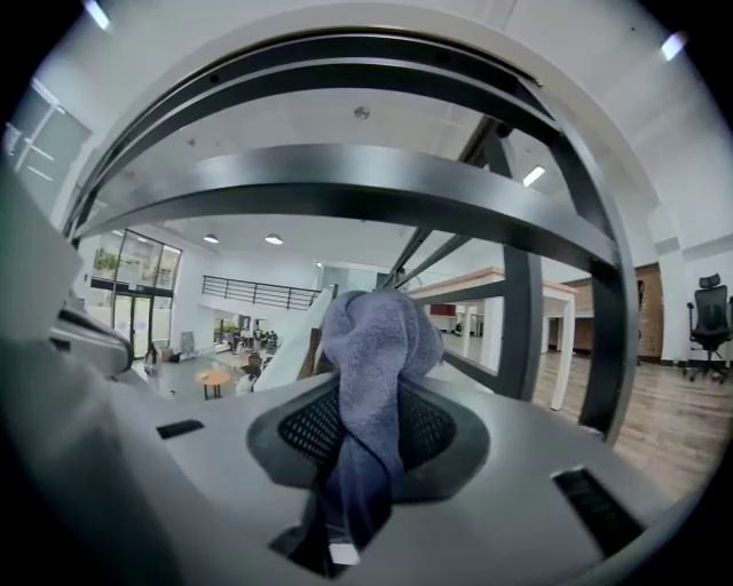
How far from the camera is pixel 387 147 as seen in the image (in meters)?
2.854

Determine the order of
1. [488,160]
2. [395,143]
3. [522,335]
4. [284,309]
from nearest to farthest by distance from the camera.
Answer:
1. [522,335]
2. [488,160]
3. [395,143]
4. [284,309]

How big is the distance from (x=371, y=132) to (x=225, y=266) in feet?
25.352

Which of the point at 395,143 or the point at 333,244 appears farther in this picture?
the point at 333,244

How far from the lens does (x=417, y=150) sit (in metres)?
2.798

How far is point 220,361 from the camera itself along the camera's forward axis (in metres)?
6.327

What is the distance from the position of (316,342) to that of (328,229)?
4160mm

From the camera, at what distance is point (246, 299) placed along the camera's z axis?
20.348 ft

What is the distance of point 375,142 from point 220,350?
11131 mm

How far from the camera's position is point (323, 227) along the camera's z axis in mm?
6215

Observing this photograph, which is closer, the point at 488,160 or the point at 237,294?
the point at 488,160

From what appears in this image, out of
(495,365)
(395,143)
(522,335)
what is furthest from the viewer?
(395,143)

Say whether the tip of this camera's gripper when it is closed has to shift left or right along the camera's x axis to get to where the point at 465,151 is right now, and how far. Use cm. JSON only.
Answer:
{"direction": "right", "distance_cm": 30.5}

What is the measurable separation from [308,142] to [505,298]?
14.098ft

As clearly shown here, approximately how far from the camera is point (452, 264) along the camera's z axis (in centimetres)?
635.5

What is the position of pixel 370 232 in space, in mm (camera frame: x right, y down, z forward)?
(94, -2105, 6379)

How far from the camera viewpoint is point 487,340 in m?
0.644

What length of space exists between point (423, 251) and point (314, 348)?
16.725ft

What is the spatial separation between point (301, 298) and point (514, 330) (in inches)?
267.01

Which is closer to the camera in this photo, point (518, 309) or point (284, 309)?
point (518, 309)

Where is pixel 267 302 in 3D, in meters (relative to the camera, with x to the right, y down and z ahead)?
(-3.961, 0.567, 6.253)

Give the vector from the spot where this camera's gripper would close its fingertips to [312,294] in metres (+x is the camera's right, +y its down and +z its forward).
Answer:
(-2.146, 0.192, 6.374)

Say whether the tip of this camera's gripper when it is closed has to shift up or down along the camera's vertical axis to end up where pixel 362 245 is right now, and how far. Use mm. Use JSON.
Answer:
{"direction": "up", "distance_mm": 1674}

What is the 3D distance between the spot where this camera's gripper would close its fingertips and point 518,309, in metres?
0.314

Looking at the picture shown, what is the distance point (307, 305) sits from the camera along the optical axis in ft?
20.941

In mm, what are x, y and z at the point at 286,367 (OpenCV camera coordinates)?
(-1396, 1373, 2670)

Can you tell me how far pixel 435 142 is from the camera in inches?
96.14
